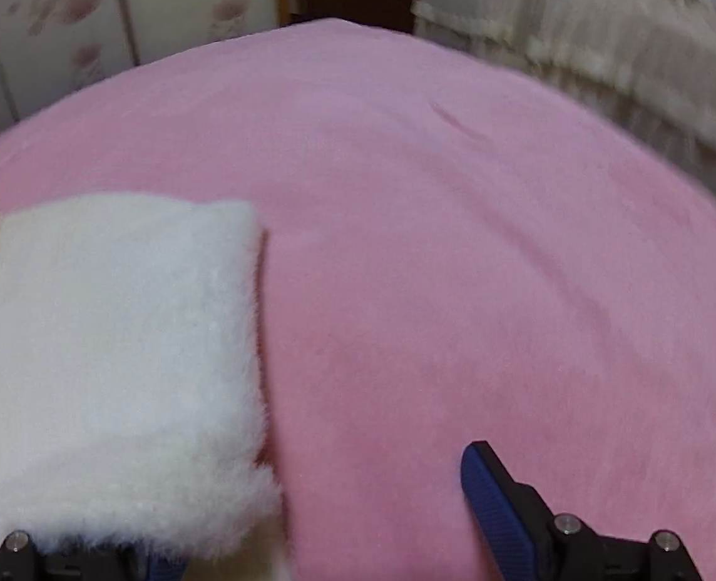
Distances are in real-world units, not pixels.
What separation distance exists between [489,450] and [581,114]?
0.453 m

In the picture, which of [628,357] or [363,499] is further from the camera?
[628,357]

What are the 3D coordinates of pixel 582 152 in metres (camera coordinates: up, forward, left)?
(0.133, 0.292, -0.204)

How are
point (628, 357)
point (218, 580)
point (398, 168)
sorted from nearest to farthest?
point (218, 580), point (628, 357), point (398, 168)

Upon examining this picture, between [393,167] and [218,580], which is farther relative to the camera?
[393,167]

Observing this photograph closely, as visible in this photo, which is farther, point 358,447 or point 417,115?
point 417,115

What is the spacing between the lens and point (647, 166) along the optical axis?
29.3cm

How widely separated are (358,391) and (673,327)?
0.170 meters

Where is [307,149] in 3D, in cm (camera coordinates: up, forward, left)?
(10.9, 27.9, 3.7)

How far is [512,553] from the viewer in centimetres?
6.6

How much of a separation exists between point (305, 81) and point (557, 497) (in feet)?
1.606

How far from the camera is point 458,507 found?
0.104 m

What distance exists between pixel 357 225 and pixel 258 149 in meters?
0.141

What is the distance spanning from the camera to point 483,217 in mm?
206

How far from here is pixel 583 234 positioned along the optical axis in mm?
199

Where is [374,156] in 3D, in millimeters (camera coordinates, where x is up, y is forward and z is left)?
(97, 265, -12)

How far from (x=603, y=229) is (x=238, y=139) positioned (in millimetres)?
293

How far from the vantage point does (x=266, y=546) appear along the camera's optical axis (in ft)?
0.310

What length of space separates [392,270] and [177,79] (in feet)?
2.148

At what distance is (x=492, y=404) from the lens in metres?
0.128

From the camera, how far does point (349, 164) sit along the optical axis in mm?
256

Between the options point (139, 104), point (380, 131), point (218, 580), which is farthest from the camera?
point (139, 104)

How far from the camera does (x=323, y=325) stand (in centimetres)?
15.3
